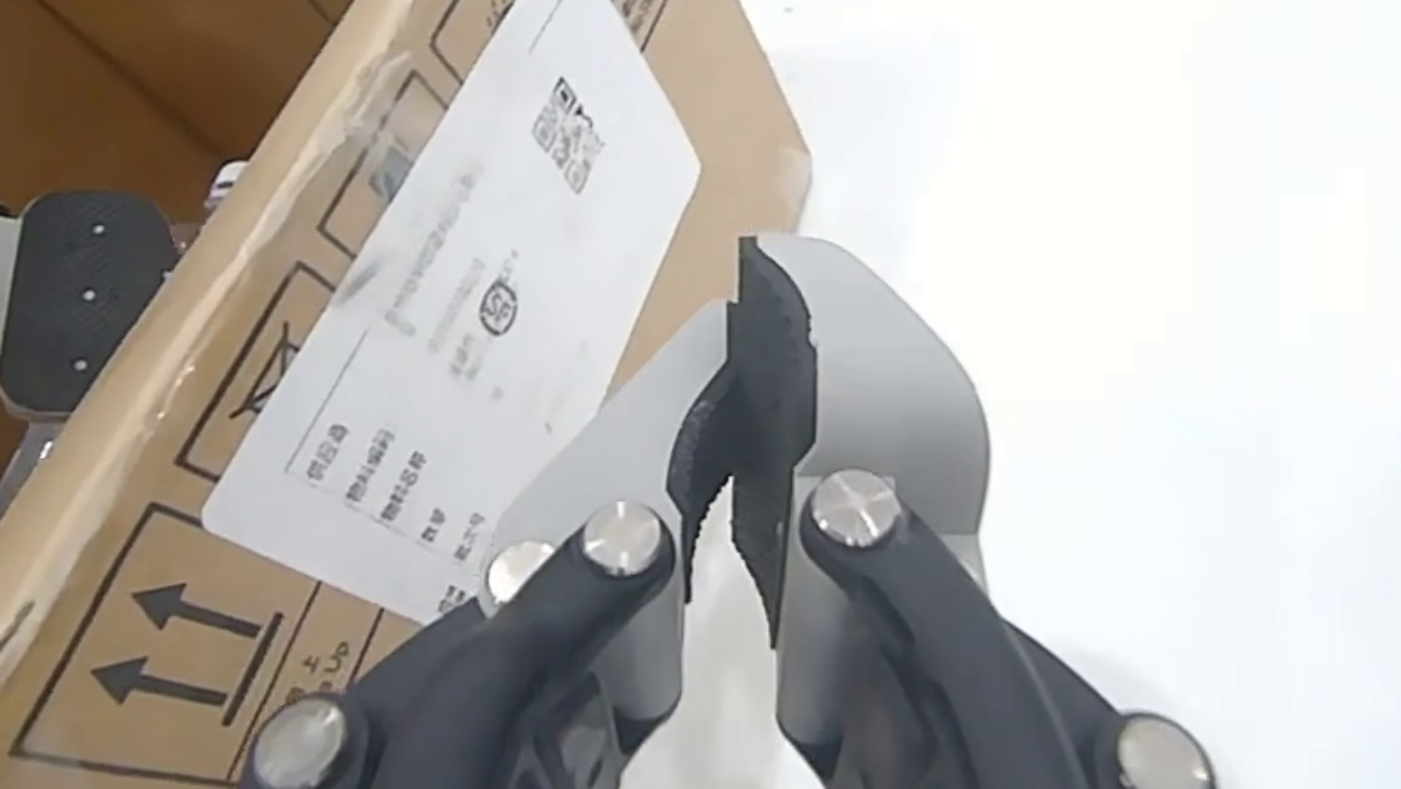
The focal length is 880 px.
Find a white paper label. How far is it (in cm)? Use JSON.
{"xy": [473, 331], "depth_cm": 16.4}
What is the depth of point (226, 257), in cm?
12.5
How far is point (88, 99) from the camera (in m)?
0.354
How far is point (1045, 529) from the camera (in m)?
0.215
